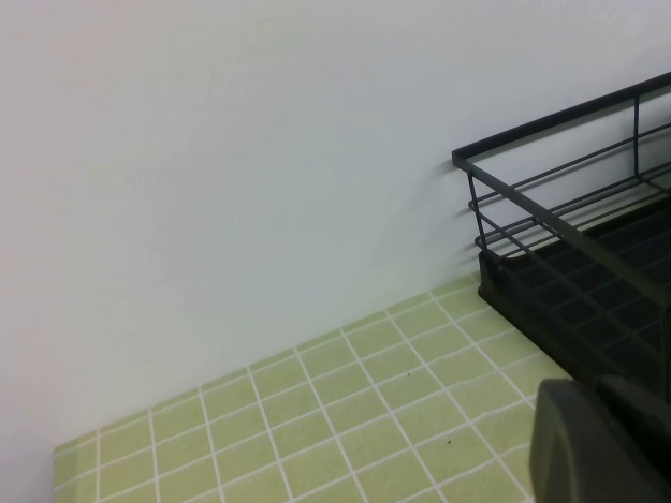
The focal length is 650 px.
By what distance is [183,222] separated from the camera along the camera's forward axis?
1.733ft

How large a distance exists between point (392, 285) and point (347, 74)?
0.214m

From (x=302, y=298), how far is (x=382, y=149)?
0.157 metres

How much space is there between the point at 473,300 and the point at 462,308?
0.048 feet

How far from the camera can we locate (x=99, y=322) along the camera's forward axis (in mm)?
545

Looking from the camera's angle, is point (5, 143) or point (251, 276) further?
point (251, 276)

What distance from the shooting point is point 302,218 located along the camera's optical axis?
22.22 inches

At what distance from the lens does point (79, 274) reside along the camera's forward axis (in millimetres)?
519

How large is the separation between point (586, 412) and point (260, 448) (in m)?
0.459

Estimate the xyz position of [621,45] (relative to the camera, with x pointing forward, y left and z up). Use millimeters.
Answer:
(601, -259, 188)

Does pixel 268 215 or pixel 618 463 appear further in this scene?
pixel 268 215

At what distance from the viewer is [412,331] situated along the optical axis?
1.976ft

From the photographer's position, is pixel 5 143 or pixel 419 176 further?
pixel 419 176

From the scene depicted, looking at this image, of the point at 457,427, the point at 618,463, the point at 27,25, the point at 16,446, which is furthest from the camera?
the point at 16,446

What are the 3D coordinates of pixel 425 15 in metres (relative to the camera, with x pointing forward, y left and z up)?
(0.520, -0.071, 0.187)

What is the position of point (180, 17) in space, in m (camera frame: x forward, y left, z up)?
(0.456, 0.107, 0.163)

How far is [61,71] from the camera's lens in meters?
0.446

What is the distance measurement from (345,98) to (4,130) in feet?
0.825

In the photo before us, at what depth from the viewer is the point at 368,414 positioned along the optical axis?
525mm

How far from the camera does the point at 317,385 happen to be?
0.571m

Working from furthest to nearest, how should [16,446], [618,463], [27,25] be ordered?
[16,446] > [27,25] > [618,463]

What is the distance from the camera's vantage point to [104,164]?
485 mm

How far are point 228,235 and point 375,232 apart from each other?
13.7 centimetres
